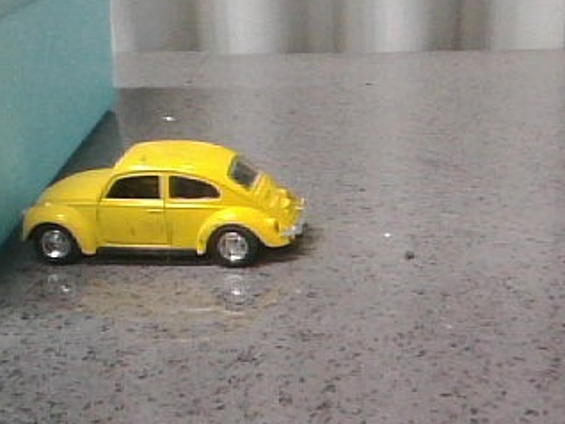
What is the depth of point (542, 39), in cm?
71.7
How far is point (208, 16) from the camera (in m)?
0.782
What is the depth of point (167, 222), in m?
0.327
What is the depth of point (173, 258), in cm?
33.1
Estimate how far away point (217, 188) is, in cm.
32.6
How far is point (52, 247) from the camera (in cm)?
33.1
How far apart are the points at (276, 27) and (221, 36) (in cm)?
5.7
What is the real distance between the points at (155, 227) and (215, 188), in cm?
2.7
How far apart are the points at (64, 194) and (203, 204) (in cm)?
5.4
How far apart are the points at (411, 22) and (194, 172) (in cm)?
43.6
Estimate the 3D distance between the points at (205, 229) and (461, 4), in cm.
54.1
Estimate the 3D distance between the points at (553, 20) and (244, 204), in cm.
46.8
